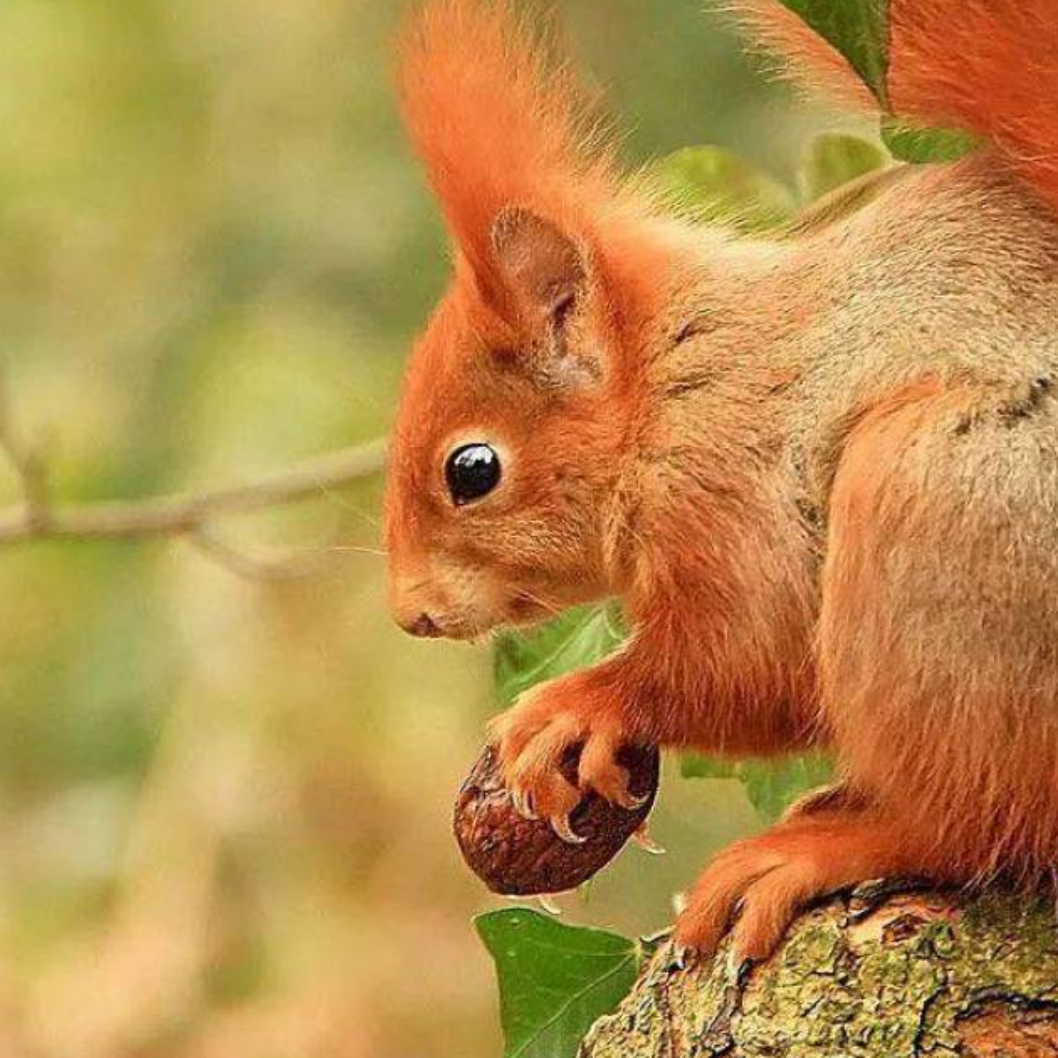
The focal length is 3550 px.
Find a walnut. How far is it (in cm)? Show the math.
Location: (538, 840)
Opposite edges: (459, 848), (650, 808)
Apparent span = √((650 − 459)² + (848 − 808)²) = 195 px
True span ≈ 3.4 cm
Depth = focal length × true span ÷ apparent span = 3550 × 3.4 ÷ 195 = 61.9 cm
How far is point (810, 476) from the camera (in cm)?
60.3
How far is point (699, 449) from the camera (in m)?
0.621
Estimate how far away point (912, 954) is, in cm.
55.1
